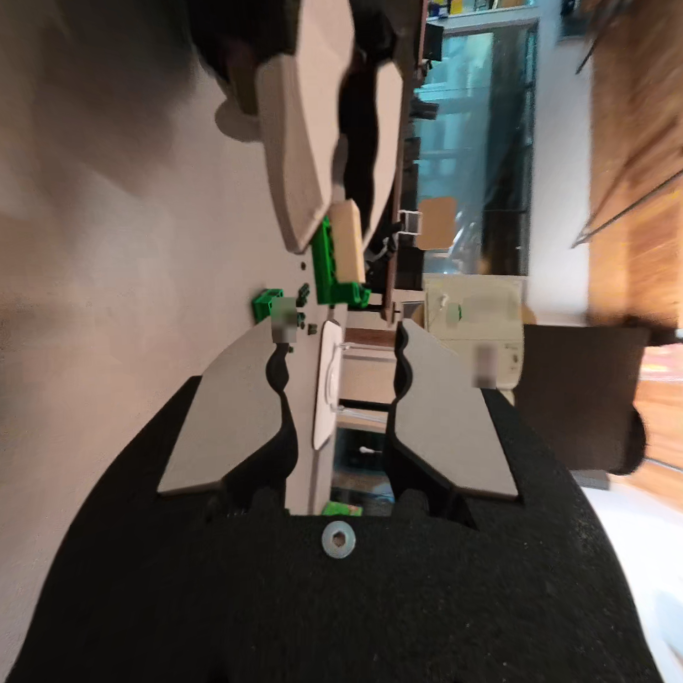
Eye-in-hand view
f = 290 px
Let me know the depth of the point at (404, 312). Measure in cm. 301.1 centimeters
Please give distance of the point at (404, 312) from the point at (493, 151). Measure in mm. 3010 millimeters
